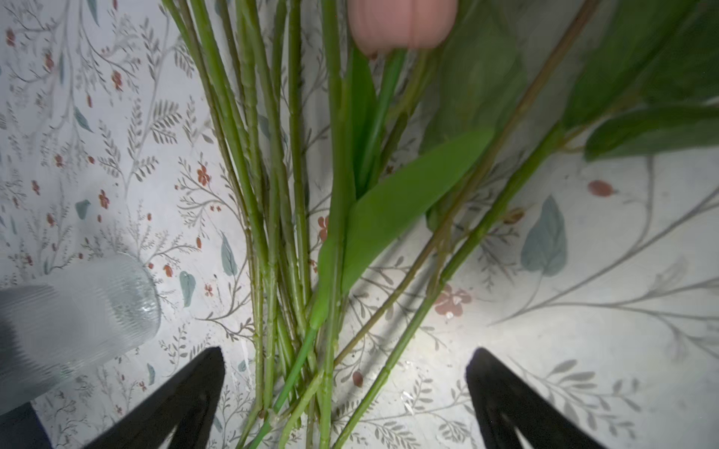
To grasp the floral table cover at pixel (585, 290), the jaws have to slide right.
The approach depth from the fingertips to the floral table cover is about 2.0 centimeters.
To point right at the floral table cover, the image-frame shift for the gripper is up.
